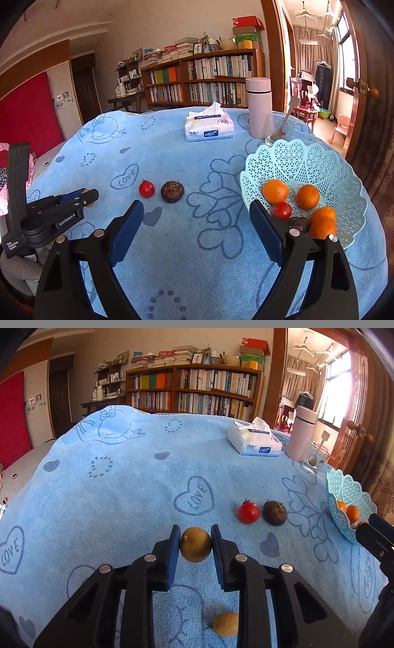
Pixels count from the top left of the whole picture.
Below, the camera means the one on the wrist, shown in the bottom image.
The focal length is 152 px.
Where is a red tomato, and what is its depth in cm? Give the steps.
Position in the image: (248, 512)
Opposite edges: (241, 522), (255, 504)
Size in pixels = sqrt((255 - 241)^2 + (522 - 504)^2) = 23 px
Actual size ≈ 3.0 cm
Depth = focal length * actual size / size in pixels = 152 * 3.0 / 23 = 19.8 cm
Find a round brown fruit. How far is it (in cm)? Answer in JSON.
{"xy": [195, 548], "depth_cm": 10.6}
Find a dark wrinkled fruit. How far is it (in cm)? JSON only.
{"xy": [274, 512], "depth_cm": 18.9}
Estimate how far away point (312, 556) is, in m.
0.15
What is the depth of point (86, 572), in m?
0.12
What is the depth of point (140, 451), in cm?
30.1
